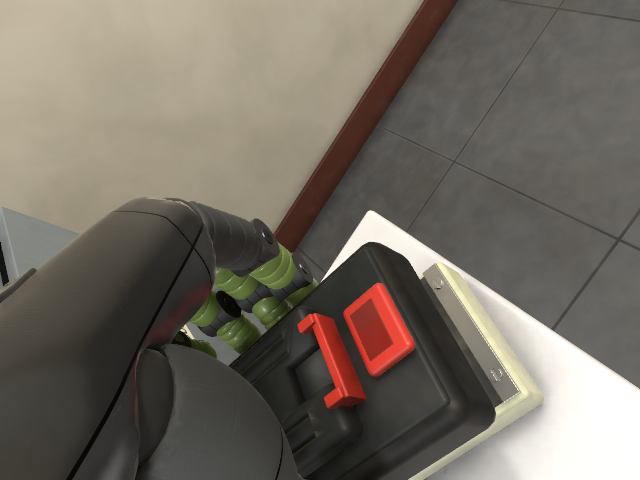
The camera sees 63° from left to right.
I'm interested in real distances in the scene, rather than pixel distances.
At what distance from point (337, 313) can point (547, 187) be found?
96.5cm

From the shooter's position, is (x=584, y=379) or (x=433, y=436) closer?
(x=433, y=436)

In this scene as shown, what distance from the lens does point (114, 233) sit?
0.115 m

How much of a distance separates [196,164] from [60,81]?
0.321 m

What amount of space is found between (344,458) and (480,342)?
8.3cm

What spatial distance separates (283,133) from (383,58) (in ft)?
1.082

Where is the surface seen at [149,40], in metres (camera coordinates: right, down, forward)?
(-0.330, -0.386, 1.004)

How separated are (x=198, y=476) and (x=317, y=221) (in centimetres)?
133.8

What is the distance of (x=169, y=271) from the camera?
0.370 ft

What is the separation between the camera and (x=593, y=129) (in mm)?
1006

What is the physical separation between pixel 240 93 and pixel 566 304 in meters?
0.795

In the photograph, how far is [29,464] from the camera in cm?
6.7

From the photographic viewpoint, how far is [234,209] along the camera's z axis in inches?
50.75

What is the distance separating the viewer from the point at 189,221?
0.434ft

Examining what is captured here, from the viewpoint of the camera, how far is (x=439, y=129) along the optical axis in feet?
4.119

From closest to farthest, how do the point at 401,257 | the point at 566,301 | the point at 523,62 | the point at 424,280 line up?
1. the point at 401,257
2. the point at 424,280
3. the point at 566,301
4. the point at 523,62

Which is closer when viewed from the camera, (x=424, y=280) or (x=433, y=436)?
(x=433, y=436)

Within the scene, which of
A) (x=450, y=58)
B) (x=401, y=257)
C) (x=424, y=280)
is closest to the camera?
(x=401, y=257)

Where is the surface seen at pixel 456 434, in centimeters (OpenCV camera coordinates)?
(4.0, 5.6, 15.1)

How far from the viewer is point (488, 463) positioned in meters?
0.218

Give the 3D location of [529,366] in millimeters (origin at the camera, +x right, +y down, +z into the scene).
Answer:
(89, 54, 220)

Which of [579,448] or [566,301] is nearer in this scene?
[579,448]

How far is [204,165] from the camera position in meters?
1.189
